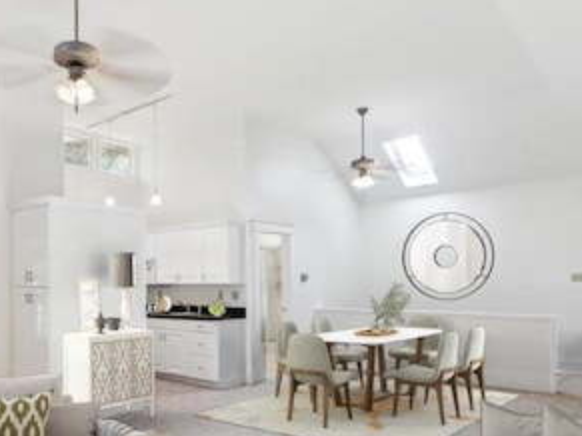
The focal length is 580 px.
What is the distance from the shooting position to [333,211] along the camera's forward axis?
9.65 m

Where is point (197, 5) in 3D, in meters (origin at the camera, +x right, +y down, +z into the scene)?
(-0.83, -1.79, 5.07)

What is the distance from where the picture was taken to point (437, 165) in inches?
363

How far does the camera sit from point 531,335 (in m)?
7.72

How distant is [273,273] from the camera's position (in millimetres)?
9127

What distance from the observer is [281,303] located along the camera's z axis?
336 inches

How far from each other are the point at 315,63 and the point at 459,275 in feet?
15.4

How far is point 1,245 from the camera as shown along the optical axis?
5.40m

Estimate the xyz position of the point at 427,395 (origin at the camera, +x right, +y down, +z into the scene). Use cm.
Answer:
(141, 193, 657)

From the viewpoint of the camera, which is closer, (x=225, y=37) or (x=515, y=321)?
(x=225, y=37)

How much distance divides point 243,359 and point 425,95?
3.88 meters

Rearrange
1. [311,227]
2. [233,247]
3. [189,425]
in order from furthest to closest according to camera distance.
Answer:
[311,227], [233,247], [189,425]

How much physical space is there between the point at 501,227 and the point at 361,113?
310 centimetres

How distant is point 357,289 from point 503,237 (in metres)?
2.28

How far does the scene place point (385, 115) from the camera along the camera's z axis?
813cm

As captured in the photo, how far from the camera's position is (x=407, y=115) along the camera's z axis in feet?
26.6

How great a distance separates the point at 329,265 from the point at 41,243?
517 centimetres

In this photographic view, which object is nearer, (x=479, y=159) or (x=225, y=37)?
(x=225, y=37)

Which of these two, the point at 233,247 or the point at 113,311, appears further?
the point at 233,247

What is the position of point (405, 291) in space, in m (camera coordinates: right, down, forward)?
(1.76, 1.23, 10.04)

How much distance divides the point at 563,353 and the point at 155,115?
6.53 m

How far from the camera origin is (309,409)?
615 centimetres

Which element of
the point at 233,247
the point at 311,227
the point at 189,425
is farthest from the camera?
the point at 311,227
